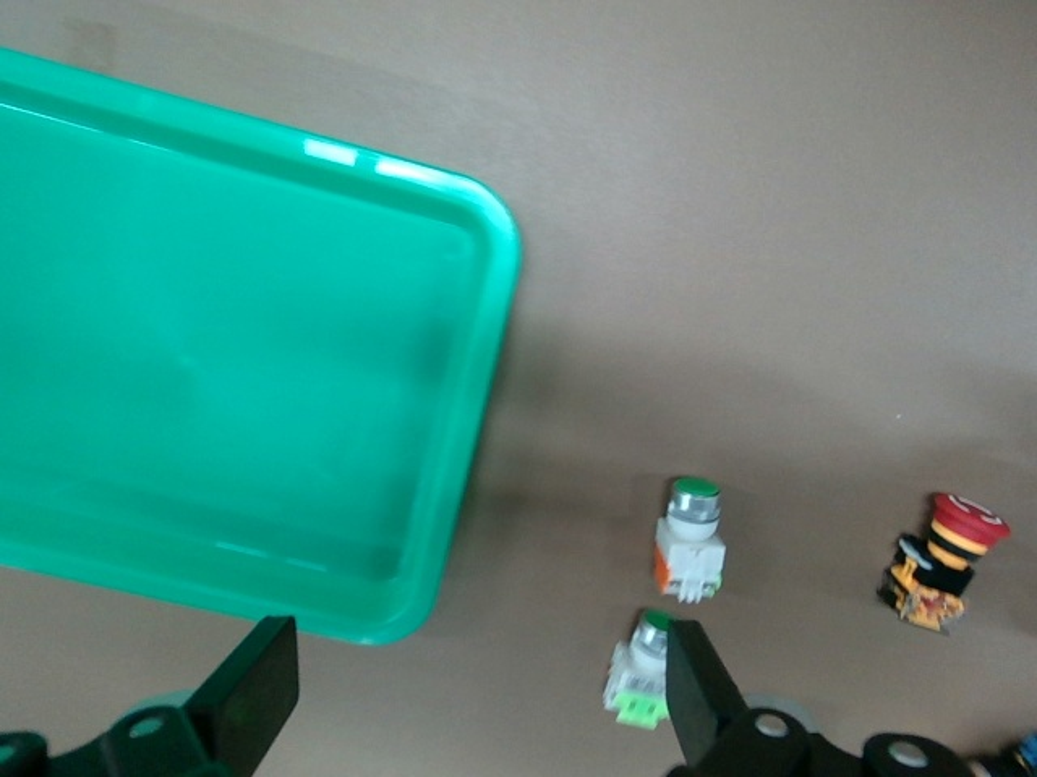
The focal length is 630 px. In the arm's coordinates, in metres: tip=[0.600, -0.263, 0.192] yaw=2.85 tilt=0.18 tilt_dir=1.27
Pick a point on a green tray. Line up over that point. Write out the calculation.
Green tray: pixel (253, 311)
Spot straight below the gripper: (505, 411)
Error right in the image ≈ -0.135 m
Error up in the image ≈ 0.060 m
Image right, in the arm's axes = (cos(yaw), sin(yaw)) = (cos(2.85), sin(2.85)) = (-0.958, 0.287)
Image up, in the arm's axes = (-sin(yaw), cos(yaw)) = (-0.287, -0.958)
Move = error right × image right + error up × image up = -0.135 × (-0.958, 0.287) + 0.060 × (-0.287, -0.958) = (0.112, -0.096) m
New position = tip + move = (0.600, -0.263) + (0.112, -0.096) = (0.712, -0.359) m
Length of the move = √(0.112² + (-0.096)²) = 0.148 m
Lined up to begin with (within 0.02 m)? 0.148 ≥ 0.02, so no
